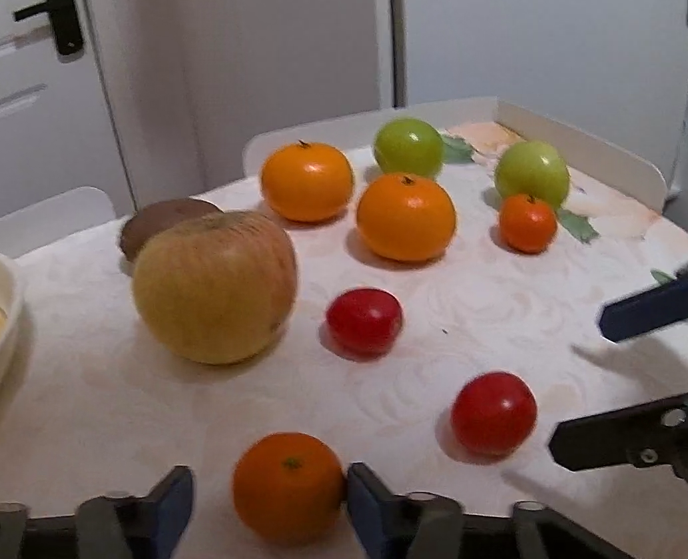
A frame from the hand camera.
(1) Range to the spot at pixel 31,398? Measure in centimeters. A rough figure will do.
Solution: It's roughly 20 centimeters from the lens.
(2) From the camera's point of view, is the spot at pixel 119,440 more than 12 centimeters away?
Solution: Yes
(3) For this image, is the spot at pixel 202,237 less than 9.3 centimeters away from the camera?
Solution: No
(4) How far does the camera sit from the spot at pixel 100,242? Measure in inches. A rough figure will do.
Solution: Its depth is about 12 inches.
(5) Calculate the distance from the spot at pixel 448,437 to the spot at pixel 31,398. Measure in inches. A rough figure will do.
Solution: approx 7 inches
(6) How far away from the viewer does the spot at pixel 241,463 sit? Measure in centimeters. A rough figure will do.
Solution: 14 centimeters, roughly.
